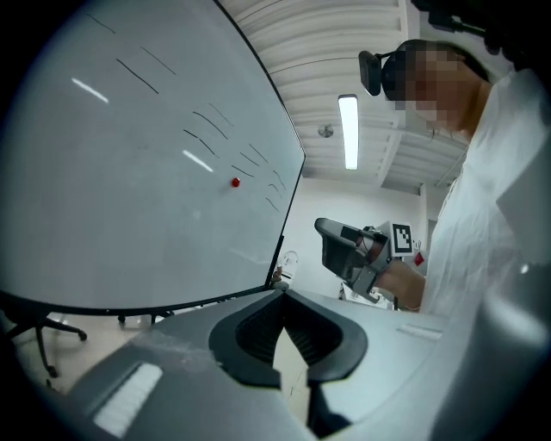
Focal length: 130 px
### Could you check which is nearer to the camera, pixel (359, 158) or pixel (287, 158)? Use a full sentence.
Of the two, pixel (359, 158) and pixel (287, 158), the one nearest the camera is pixel (287, 158).

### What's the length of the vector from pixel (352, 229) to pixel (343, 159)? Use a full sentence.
Measured point to point, pixel (352, 229) and pixel (343, 159) are 265.5 centimeters apart.

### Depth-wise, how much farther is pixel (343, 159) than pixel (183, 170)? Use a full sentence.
Relative to the camera, pixel (343, 159) is deeper than pixel (183, 170) by 200.1 centimeters.

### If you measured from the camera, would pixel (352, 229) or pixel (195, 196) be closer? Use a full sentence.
Out of pixel (352, 229) and pixel (195, 196), closest to the camera is pixel (352, 229).

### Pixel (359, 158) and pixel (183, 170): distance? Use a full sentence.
Pixel (359, 158) and pixel (183, 170) are 272.4 centimeters apart.

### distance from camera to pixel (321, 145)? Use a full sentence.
The camera sees pixel (321, 145) at a depth of 209.8 centimeters.

